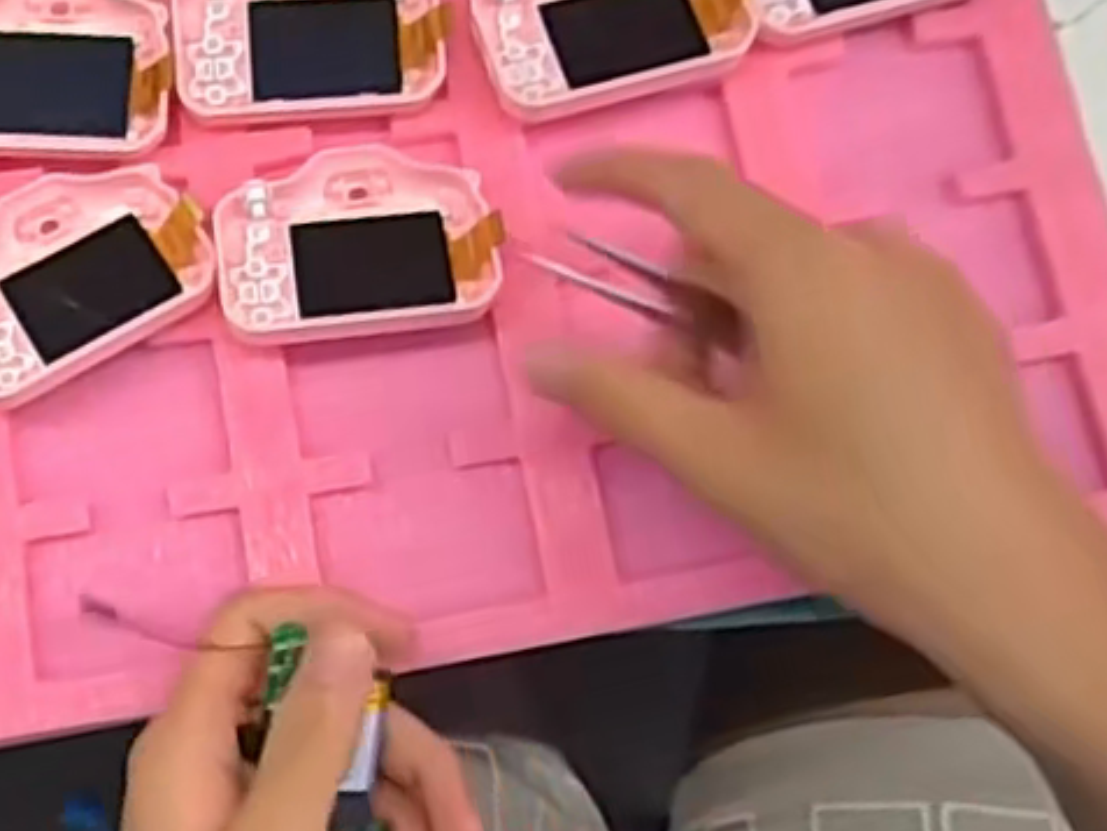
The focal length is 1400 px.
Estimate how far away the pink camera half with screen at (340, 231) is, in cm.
43.3
